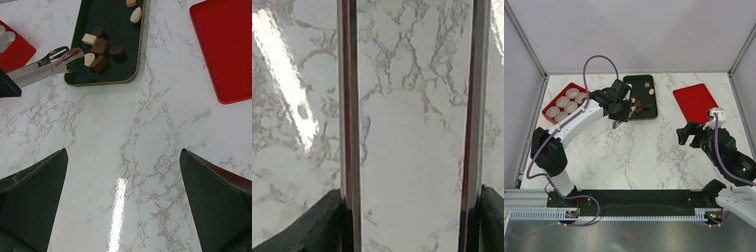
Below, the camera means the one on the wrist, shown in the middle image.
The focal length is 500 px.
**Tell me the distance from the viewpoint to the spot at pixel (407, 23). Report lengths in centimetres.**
27.0 cm

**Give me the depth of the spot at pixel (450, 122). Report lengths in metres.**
0.290 m

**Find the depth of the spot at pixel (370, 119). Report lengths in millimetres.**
288 mm

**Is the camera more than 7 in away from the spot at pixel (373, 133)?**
yes

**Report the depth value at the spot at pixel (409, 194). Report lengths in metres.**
0.305 m

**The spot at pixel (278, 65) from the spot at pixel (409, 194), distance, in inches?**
4.3 in

